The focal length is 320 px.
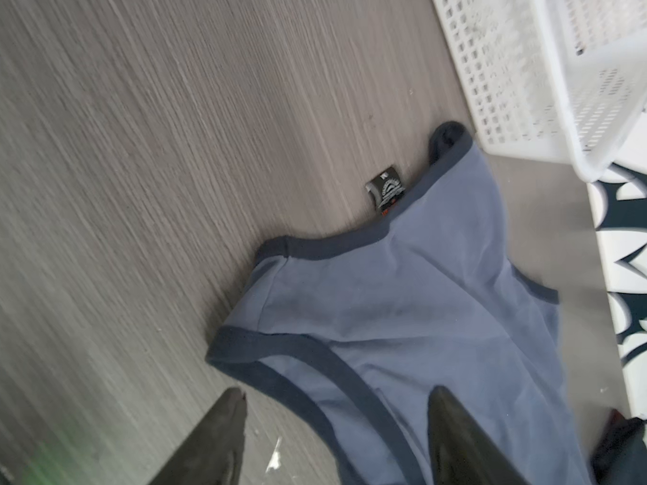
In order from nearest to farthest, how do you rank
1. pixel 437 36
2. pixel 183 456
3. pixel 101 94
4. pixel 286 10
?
pixel 183 456
pixel 101 94
pixel 286 10
pixel 437 36

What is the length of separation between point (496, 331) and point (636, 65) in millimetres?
396

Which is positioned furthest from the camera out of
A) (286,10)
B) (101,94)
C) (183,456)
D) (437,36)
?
(437,36)

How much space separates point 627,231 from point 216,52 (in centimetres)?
70.1

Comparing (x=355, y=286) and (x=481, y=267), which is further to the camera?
(x=481, y=267)

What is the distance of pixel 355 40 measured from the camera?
0.267 meters

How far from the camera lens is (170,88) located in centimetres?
19.0

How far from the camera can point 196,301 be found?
198 mm

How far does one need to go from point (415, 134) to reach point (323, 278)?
0.535 ft

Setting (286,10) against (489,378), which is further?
(489,378)

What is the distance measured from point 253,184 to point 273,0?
0.128 metres

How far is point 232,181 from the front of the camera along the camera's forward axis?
0.690ft

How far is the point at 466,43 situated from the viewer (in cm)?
30.0

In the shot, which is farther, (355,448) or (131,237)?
(355,448)

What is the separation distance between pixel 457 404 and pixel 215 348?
0.150m

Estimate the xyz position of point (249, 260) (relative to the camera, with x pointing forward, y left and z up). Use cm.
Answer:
(21.7, 5.0, -1.1)

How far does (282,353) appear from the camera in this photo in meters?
0.216

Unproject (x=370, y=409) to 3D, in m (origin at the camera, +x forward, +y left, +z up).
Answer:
(0.251, -0.036, -0.119)

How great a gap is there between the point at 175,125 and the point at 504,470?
0.687 feet

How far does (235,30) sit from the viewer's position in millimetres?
212

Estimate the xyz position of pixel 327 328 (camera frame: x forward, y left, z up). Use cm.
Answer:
(23.6, -0.3, -5.8)

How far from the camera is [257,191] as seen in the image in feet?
0.722

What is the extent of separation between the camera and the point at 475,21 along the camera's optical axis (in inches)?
11.00
